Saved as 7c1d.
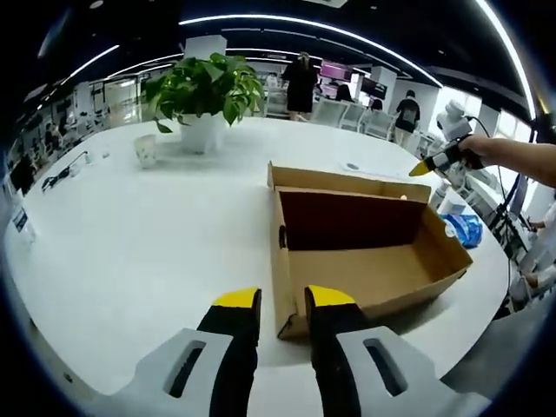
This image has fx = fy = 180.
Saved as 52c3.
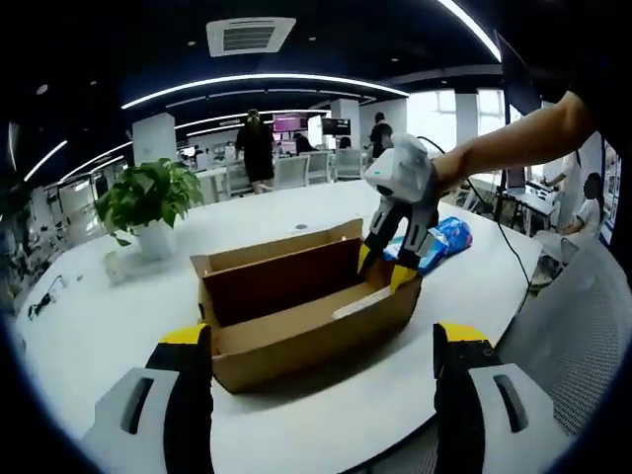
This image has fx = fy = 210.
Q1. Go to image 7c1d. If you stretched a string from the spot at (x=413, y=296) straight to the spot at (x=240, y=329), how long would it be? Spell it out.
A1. Eighteen centimetres.

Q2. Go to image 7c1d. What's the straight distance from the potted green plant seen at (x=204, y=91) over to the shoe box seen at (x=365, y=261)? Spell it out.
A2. Forty-nine centimetres.

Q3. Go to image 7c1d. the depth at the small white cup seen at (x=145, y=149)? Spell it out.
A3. Thirty-seven centimetres.

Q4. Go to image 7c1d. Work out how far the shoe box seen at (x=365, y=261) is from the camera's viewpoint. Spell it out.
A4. Twenty-six centimetres.

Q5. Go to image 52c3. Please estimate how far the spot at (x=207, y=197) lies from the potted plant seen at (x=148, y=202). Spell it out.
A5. Two hundred eighty-one centimetres.

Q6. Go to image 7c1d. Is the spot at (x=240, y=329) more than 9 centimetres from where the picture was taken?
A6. No.

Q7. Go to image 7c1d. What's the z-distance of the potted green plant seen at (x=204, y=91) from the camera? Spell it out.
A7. Thirty-four centimetres.

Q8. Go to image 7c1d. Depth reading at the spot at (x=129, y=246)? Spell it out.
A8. Twenty-one centimetres.

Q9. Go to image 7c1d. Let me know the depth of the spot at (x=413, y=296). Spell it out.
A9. Fourteen centimetres.

